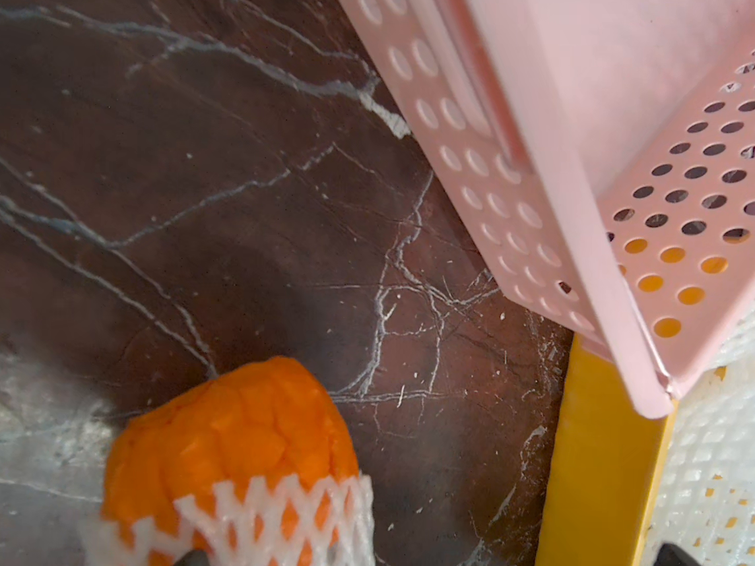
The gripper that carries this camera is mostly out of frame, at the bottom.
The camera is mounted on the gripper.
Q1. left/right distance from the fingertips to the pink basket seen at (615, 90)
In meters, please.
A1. 0.084 m to the right

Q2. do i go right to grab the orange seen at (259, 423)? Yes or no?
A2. No

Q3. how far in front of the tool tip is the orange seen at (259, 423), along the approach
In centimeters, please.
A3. 2.0 cm

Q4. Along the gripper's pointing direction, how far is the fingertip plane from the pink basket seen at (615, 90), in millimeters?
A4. 161 mm

